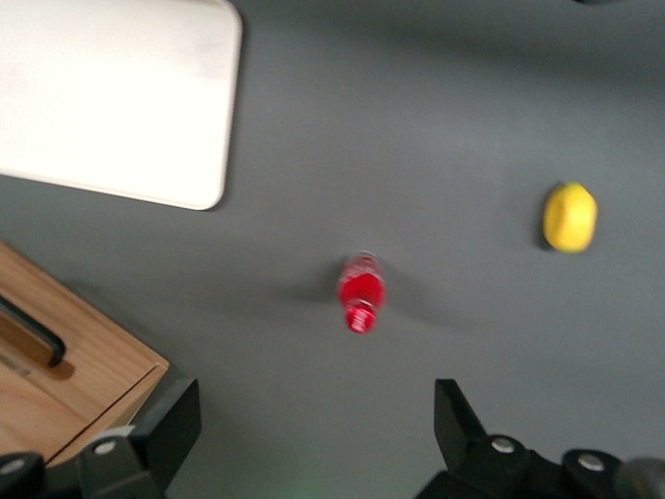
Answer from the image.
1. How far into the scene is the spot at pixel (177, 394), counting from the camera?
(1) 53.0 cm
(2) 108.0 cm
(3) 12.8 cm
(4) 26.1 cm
3
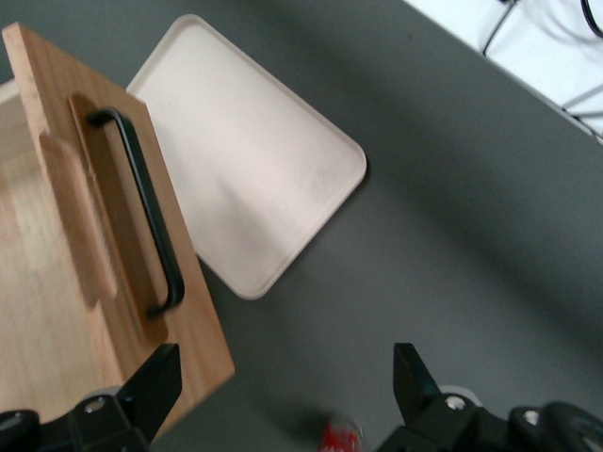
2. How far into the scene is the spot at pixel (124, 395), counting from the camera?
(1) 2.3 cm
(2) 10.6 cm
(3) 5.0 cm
2
